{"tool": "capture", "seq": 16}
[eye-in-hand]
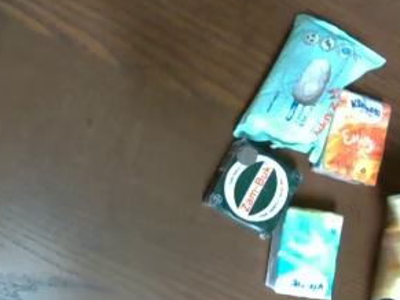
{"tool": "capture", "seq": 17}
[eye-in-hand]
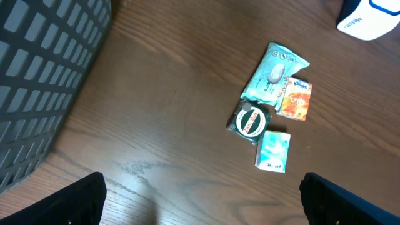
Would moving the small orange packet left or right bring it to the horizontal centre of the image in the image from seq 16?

Left

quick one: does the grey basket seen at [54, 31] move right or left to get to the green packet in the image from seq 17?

Right

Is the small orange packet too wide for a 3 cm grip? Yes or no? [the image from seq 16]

Yes

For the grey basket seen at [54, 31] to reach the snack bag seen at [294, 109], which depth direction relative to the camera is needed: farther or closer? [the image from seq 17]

Farther

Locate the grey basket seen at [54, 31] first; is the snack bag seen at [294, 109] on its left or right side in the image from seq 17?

Right

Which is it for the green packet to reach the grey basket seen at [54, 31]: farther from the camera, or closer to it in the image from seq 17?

Closer

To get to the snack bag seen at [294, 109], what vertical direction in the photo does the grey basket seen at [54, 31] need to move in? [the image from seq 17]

Down

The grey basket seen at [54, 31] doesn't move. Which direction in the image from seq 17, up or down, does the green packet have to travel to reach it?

Up

